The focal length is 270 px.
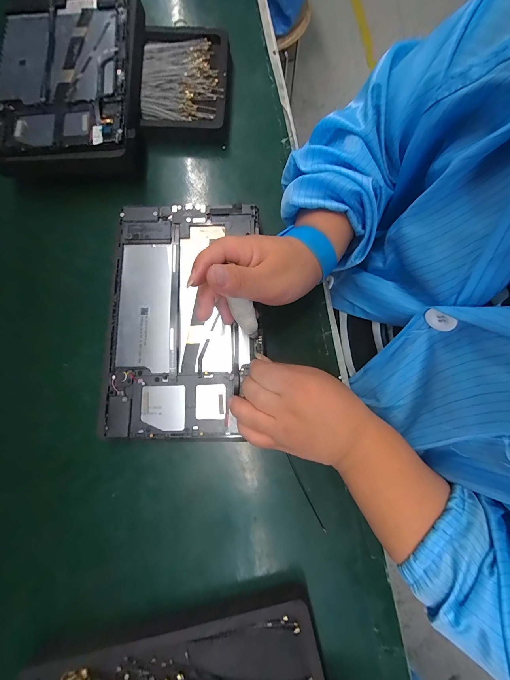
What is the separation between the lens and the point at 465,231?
176 millimetres

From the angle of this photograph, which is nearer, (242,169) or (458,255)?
(458,255)

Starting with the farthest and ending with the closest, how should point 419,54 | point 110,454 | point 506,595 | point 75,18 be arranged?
point 75,18 > point 110,454 > point 419,54 > point 506,595

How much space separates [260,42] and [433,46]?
0.297 metres

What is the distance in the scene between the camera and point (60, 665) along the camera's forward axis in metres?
0.230

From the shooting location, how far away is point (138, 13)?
1.085 feet

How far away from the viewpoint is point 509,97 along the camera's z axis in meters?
0.143

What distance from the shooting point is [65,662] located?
231mm

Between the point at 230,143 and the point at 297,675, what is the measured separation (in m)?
0.546

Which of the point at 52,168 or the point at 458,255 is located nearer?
the point at 458,255

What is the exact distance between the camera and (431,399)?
0.208 meters

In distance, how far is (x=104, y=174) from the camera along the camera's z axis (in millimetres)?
308

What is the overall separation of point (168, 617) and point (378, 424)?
248mm

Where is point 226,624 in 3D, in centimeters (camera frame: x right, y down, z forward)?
(-2.4, 23.9, 22.9)

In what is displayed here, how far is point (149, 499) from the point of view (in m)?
0.270

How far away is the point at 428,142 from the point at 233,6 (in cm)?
41.2

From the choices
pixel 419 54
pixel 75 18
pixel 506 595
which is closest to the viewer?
pixel 506 595

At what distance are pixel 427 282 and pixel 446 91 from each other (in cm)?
11.7

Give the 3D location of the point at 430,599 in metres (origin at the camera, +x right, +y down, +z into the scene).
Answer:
(0.117, 0.173, 0.181)

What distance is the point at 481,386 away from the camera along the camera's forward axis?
0.559 feet

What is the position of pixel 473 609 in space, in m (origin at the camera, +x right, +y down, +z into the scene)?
(0.128, 0.158, 0.160)

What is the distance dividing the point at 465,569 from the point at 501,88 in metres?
0.274

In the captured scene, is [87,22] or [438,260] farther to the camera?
[87,22]
